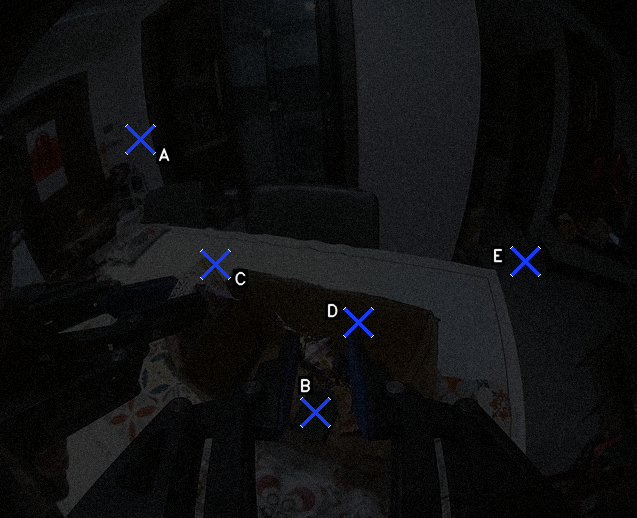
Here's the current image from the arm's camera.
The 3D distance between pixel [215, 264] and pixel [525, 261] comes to 232.1 centimeters.
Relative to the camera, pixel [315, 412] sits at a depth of 27.6 centimeters.
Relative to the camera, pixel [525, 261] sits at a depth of 162.0 centimeters.
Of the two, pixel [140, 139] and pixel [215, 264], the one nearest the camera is pixel [215, 264].
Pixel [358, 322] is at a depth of 26.6 centimeters.
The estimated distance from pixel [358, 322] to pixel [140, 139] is 224.1 centimeters.
